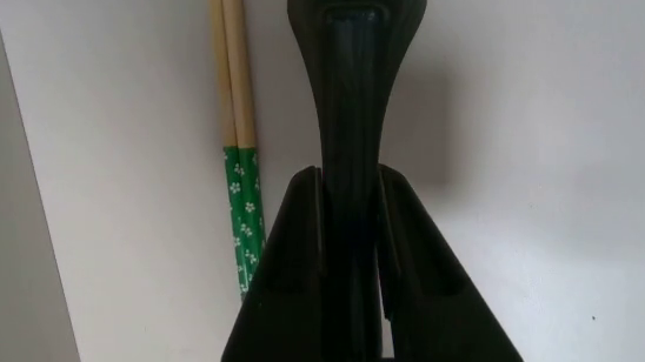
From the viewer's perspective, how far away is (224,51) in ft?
0.586

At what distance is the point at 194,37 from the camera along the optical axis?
179 mm

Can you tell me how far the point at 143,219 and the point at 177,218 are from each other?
0.018m

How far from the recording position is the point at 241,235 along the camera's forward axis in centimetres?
19.3

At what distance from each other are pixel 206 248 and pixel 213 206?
2.5 cm

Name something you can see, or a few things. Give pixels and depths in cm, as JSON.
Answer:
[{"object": "chopsticks", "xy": [234, 118], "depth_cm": 18.5}]

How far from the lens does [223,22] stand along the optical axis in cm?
17.6

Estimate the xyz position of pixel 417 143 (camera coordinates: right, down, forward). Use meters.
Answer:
(0.042, -0.017, 0.173)

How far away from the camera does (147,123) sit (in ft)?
0.622

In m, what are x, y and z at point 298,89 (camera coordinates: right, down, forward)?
(-0.012, -0.043, 0.183)

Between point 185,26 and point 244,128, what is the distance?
2.11 inches

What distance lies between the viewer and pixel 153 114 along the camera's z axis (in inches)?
7.42

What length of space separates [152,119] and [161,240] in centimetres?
6.4

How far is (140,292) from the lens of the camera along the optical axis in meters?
0.210

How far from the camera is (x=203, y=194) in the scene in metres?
0.198
